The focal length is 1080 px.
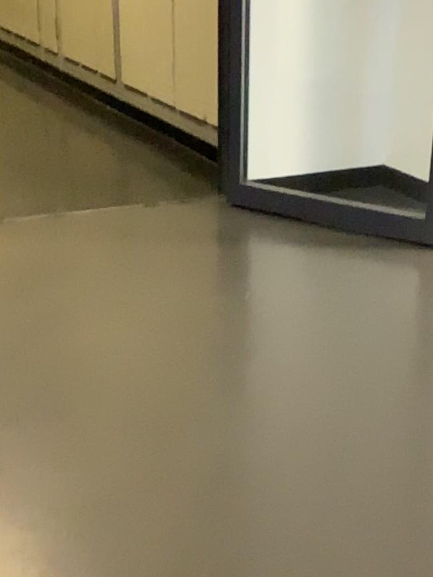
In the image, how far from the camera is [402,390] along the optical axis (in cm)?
276

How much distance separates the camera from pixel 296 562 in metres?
2.05

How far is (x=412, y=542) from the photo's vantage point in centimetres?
211

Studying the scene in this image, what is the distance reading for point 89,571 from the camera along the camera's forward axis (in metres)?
2.03

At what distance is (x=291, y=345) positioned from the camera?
3.05 meters

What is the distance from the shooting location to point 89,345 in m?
3.05

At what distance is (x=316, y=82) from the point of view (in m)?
4.52

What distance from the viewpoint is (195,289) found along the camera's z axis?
3491 mm

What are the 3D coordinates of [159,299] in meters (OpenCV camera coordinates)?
(-0.18, 0.04, 3.40)

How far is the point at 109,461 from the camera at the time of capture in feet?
7.98
